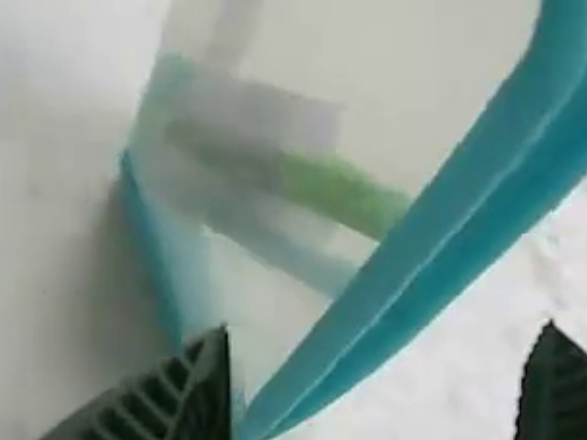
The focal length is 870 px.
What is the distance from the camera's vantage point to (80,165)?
0.30m

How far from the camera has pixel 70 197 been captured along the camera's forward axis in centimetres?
29.3

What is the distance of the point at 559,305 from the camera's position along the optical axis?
0.930ft

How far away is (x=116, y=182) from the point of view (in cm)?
29.6

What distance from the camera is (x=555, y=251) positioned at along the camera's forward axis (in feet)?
0.96

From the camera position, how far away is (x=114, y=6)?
1.079 feet

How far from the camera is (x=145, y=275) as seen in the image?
280 millimetres

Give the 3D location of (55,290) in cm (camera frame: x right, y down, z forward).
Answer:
(-7.6, 2.2, 27.8)

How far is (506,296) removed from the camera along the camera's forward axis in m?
0.28

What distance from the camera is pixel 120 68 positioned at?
31.7 centimetres
